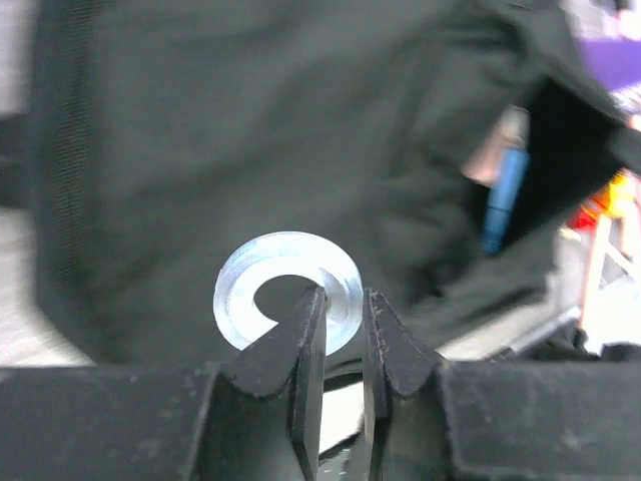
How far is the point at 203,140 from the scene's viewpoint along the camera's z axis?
197 mm

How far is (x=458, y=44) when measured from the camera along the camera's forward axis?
0.250 meters

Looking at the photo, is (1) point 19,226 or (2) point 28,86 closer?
(2) point 28,86

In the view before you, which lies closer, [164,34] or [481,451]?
[481,451]

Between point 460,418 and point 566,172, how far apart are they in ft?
1.003

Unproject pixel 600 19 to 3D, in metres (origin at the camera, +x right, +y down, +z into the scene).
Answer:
(0.340, -0.269, 0.500)

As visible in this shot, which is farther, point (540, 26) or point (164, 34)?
point (540, 26)

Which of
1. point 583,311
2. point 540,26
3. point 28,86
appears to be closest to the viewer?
point 28,86

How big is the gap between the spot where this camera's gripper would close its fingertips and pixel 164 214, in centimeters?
9.6

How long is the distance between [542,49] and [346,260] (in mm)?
192

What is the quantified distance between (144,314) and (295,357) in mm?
141

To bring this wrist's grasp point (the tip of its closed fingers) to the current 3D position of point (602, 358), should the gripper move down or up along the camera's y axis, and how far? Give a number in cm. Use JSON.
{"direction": "down", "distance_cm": 11.9}

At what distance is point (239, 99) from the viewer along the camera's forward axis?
0.199 meters

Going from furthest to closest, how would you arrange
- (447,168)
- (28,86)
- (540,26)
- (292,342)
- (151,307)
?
(447,168) → (540,26) → (151,307) → (28,86) → (292,342)

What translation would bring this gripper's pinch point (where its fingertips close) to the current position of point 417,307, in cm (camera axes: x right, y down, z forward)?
(6.1, 2.8, 15.0)

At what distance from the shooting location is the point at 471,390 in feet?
0.106

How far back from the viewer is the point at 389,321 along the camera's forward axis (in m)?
0.106

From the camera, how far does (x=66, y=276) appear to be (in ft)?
0.614

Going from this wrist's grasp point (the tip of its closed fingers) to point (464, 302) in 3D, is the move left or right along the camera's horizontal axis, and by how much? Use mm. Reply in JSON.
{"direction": "right", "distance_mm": 99}

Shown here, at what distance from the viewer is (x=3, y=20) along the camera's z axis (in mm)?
264

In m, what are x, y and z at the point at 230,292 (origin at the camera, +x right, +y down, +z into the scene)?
(-0.029, 0.017, 0.143)

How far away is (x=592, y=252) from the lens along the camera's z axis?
22.21 inches

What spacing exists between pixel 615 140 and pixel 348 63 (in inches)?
6.71

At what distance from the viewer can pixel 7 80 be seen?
0.872ft

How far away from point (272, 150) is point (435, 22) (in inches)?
4.65

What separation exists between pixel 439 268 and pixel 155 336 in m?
0.191

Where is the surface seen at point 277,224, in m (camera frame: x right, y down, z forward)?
(-0.023, -0.009, 0.241)
